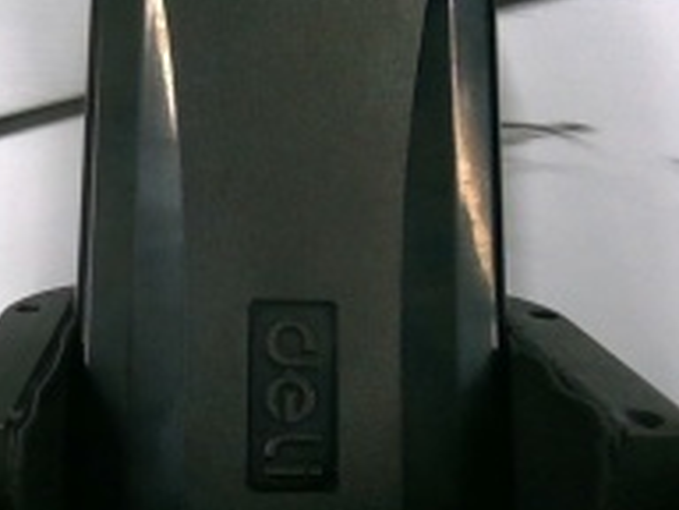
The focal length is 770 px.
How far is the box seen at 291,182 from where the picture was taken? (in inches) approximately 3.2 inches
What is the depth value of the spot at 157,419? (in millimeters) approximately 75 millimeters
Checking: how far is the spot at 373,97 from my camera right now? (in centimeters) approximately 8.4 centimeters
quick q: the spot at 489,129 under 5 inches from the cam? yes
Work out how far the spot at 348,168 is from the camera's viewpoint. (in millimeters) approximately 83 millimeters
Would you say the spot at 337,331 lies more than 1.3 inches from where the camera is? yes
